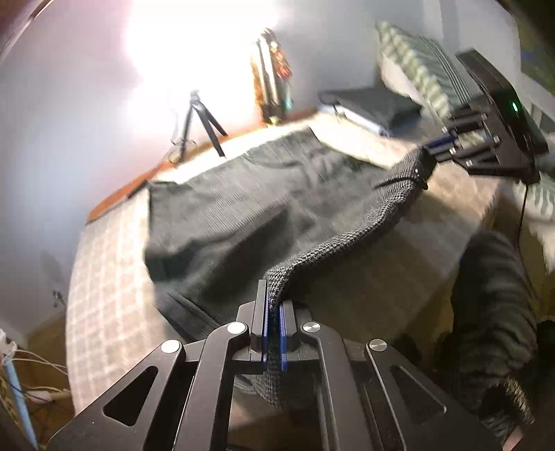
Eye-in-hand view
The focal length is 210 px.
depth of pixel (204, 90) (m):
0.474
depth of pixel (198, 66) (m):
0.417
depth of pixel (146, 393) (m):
0.046
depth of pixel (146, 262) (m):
0.233
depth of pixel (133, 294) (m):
0.256
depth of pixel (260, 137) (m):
0.525
